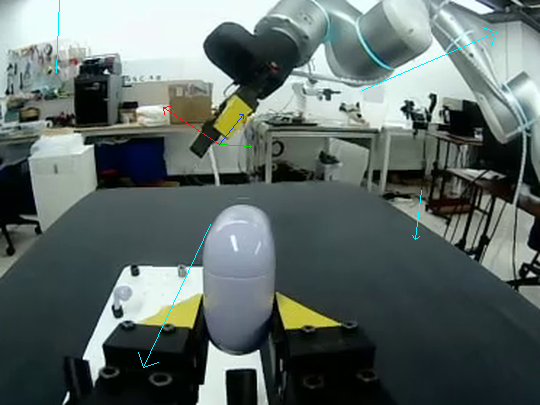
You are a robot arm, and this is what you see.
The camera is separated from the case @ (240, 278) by 96 mm.
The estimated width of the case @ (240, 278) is 24 mm.
